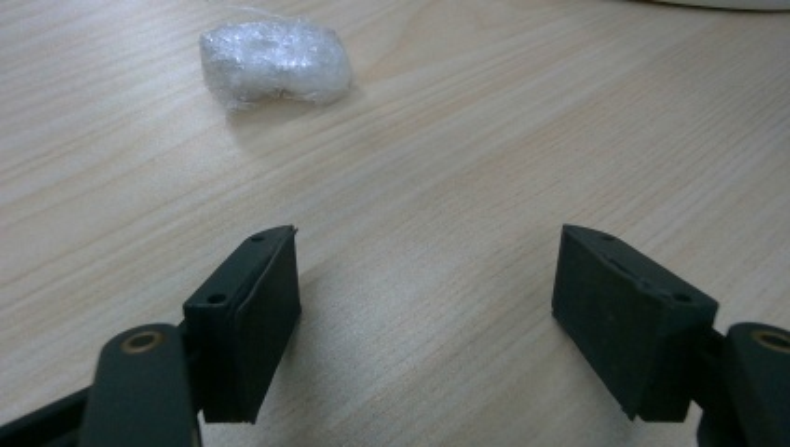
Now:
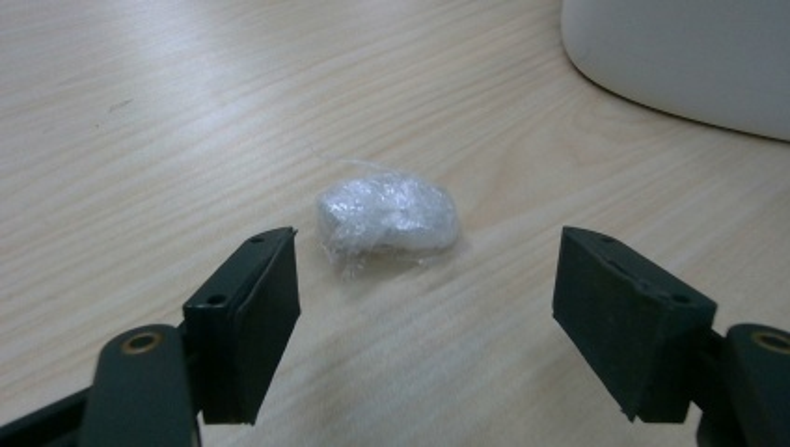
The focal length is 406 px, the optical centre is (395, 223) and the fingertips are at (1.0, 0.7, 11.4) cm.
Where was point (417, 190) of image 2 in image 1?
[304, 29]
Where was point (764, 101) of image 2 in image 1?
out of view
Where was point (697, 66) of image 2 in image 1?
out of view
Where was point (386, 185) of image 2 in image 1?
[273, 26]
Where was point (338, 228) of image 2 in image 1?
[219, 62]
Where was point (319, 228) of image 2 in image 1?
[202, 62]
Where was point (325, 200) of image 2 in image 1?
[208, 37]
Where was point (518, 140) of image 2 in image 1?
[424, 7]
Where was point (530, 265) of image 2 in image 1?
[421, 109]
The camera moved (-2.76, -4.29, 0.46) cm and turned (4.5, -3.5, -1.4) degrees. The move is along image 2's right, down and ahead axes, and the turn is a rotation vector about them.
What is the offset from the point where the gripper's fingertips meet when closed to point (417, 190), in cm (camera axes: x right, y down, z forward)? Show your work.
Match in image 1: (304, 29)
Lens distortion: small
With the camera's turn undone = (304, 29) rotated by (-4.5, 3.5, 1.4) degrees = (336, 67)
Shift in y = 67 - 190 = -123 px
Pixels from centre = 67 - 223 = -156 px
Depth = (focal length * move down - pixels from centre * move ahead) / shift = (406 * (-4.29) - (-156) * 0.46) / (-123) = (-1741.74 - (-71.76)) / (-123) = -1669.98 / (-123) = 13.6 cm
Right of the camera = (x - centre x) * depth / focal length = (417 - 395) * 13.6 / 406 = 0.7 cm
Down from the camera = (y - centre y) * depth / focal length = (190 - 223) * 13.6 / 406 = -1.1 cm
Offset = (right, down, depth) - fingertips = (0.7, -1.1, 13.6) - (1.0, 0.7, 11.4) = (-0.3, -1.8, 2.2) cm
Between the fingers? no
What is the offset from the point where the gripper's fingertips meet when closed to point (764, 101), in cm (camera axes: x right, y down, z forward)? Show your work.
Match in image 1: out of view, so can't triangulate
Depth by eye ≈ 15.5 cm
Right of the camera = (x - centre x) * depth / focal length = (764 - 395) * 15.5 / 406 = 14.1 cm
Down from the camera = (y - centre y) * depth / focal length = (101 - 223) * 15.5 / 406 = -4.7 cm
Offset = (right, down, depth) - fingertips = (14.1, -4.7, 15.5) - (1.0, 0.7, 11.4) = (13.1, -5.4, 4.1) cm
Between the fingers? no
